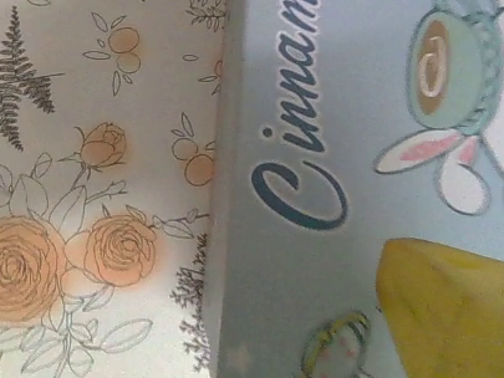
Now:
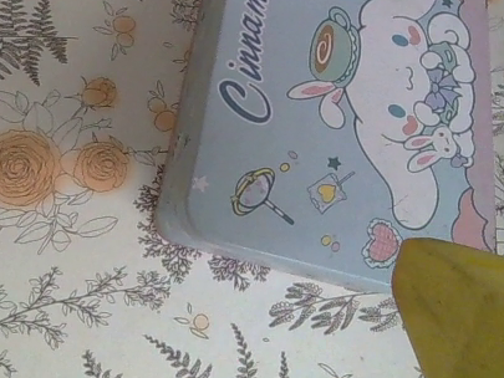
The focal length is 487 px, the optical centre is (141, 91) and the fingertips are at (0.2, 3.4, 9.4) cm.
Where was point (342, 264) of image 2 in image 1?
out of view
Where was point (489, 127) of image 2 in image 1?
out of view
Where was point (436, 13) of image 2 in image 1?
out of view
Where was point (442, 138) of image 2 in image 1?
out of view
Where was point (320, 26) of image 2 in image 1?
[420, 27]
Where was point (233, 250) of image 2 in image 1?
out of view
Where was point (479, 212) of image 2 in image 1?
out of view
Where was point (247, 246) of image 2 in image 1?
out of view
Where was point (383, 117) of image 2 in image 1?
out of view
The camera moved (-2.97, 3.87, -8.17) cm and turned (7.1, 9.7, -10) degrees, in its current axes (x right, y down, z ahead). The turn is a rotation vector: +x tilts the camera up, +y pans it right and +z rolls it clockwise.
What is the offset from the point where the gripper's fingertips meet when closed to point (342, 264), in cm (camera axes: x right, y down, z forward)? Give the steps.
Match in image 1: out of view, so can't triangulate
Depth ≈ 18.0 cm
Right of the camera = (x − centre x) × depth / focal length = (342 − 141) × 18.0 / 487 = 7.4 cm
Down from the camera = (y − centre y) × depth / focal length = (264 − 91) × 18.0 / 487 = 6.4 cm
From the fingertips = (right, down, depth) − fingertips = (7.4, 6.4, 18.0) − (0.2, 3.4, 9.4) = (7.2, 3.0, 8.6) cm
Between the fingers? no
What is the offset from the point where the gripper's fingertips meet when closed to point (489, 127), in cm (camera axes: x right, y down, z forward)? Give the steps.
Match in image 1: out of view, so can't triangulate
Depth ≈ 21.1 cm
Right of the camera ≈ 15.3 cm
Down from the camera ≈ 1.6 cm
From the fingertips = (right, down, depth) − fingertips = (15.3, 1.6, 21.1) − (0.2, 3.4, 9.4) = (15.1, -1.8, 11.7) cm
Between the fingers? no
